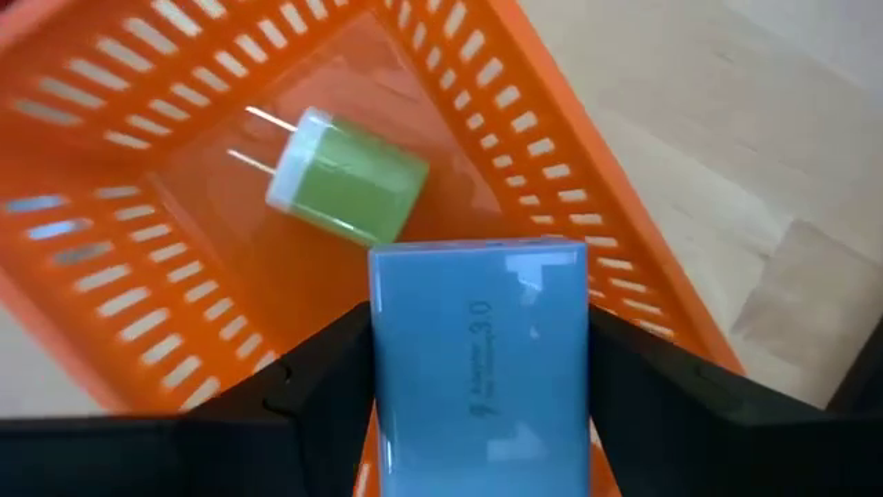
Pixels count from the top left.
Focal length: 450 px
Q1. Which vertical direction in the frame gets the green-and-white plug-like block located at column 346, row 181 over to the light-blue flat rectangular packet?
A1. down

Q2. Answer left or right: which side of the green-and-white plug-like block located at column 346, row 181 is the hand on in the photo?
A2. right

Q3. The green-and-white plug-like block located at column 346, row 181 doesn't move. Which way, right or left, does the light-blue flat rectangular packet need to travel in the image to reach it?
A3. left

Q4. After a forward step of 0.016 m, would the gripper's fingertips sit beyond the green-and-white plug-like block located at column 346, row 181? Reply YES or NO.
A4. NO.

